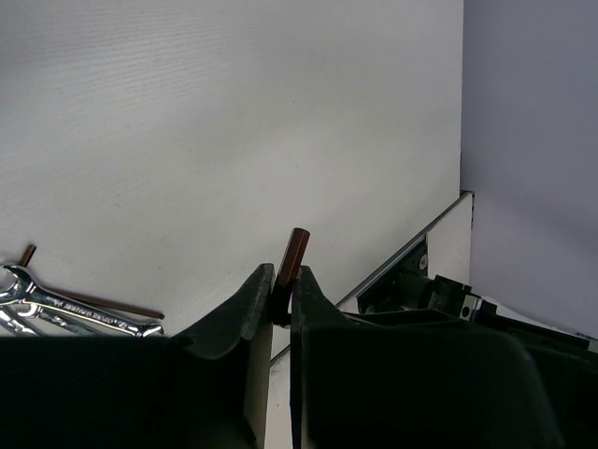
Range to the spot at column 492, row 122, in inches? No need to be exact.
26 inches
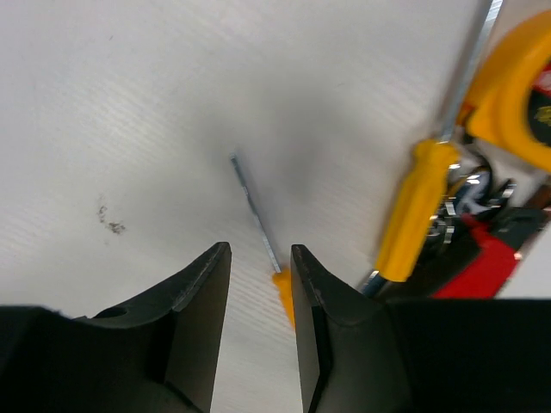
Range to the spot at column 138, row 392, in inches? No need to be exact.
2 inches
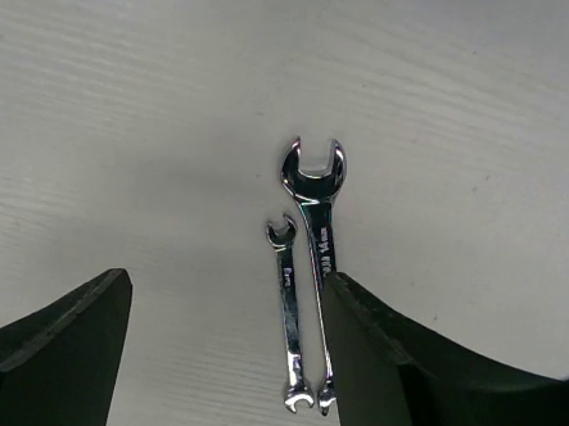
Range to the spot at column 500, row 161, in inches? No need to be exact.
9 inches
